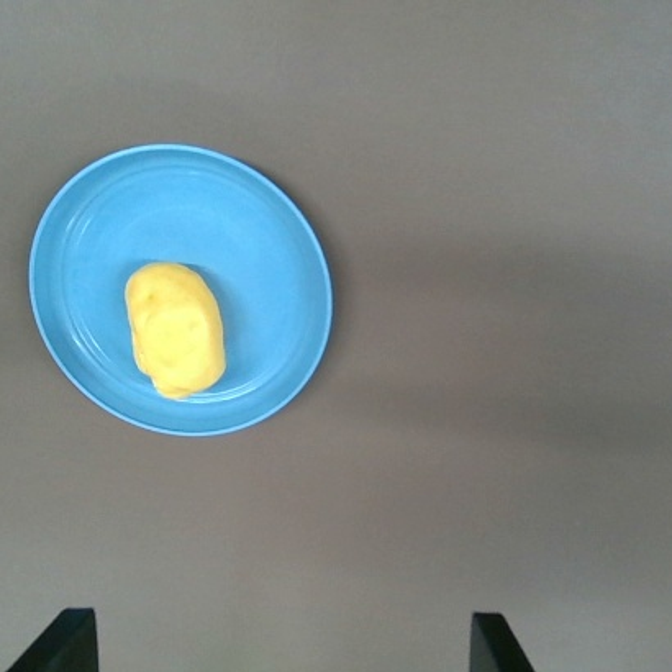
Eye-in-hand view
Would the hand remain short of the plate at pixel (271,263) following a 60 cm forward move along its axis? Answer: No
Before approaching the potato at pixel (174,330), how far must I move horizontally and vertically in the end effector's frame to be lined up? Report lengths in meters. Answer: Left by 0.085 m, then up by 0.073 m
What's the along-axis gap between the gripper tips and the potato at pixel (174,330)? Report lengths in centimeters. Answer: 24.2 cm
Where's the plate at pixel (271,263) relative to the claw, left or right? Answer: Left
